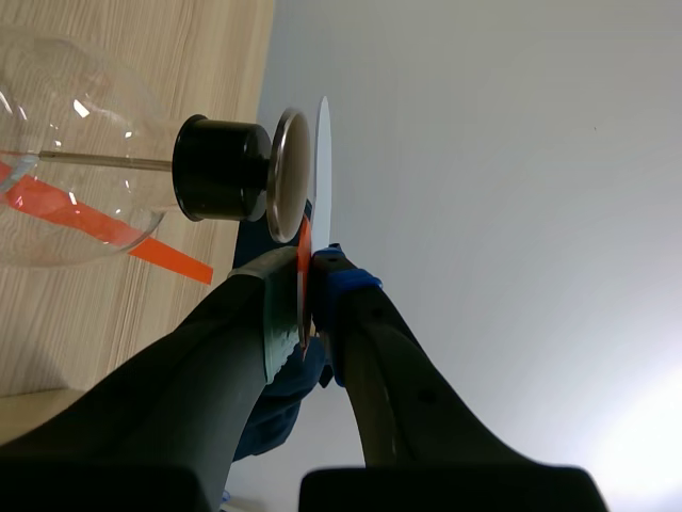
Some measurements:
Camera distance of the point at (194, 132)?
I'd estimate 142 millimeters.
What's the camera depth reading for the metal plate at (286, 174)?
Roughly 145 millimeters from the viewpoint.
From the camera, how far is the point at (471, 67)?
Around 685 millimeters.
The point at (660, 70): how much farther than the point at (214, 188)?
Just about 521 millimeters.
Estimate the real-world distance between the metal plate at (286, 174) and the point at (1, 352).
They're about 188 millimeters apart.
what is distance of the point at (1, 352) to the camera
The point at (1, 352) sits about 212 millimeters away.
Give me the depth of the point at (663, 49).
I'd say 653 millimeters.
